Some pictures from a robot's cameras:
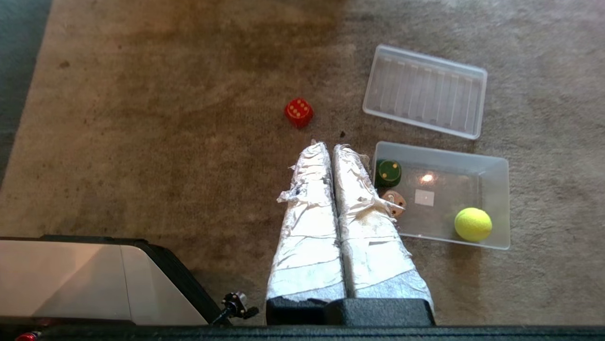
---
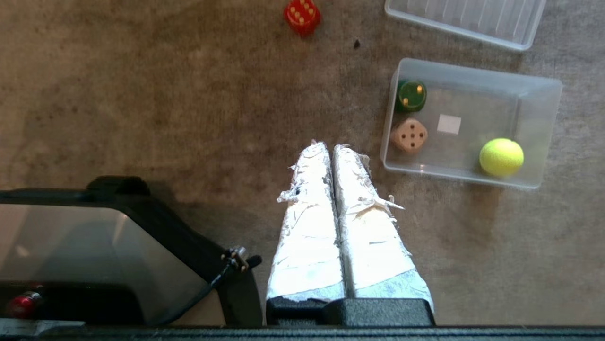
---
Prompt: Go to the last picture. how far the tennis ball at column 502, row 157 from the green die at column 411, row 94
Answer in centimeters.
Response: ~19 cm

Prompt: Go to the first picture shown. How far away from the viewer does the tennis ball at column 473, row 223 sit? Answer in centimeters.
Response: 59 cm from the camera.

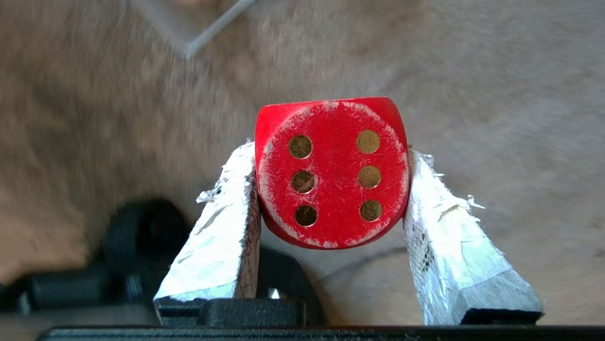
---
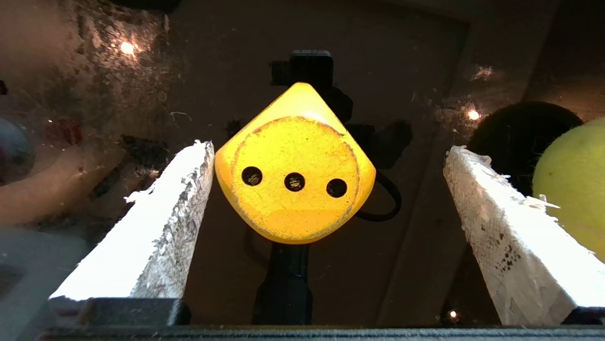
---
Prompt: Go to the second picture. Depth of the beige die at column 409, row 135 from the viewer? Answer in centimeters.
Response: Somewhere near 52 cm.

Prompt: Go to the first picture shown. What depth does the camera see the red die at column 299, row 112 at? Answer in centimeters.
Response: 66 cm or so.

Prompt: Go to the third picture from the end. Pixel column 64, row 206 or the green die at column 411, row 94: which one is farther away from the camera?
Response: That would be the green die at column 411, row 94.

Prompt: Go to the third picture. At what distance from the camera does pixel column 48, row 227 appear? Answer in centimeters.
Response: It's about 60 cm away.

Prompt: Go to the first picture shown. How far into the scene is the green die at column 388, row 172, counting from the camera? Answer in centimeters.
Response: Around 62 cm.

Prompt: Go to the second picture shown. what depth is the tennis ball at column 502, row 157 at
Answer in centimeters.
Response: Estimated at 52 cm.

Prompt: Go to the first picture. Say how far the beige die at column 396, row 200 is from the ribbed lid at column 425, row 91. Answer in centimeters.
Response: Just about 29 cm.

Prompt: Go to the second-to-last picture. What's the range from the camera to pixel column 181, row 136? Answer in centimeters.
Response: About 49 cm from the camera.

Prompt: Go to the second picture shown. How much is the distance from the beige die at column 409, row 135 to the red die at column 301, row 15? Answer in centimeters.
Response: They're about 27 cm apart.

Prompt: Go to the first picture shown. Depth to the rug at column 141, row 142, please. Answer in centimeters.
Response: Estimated at 70 cm.

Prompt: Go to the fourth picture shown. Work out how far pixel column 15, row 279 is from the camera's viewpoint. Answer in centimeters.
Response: About 16 cm.

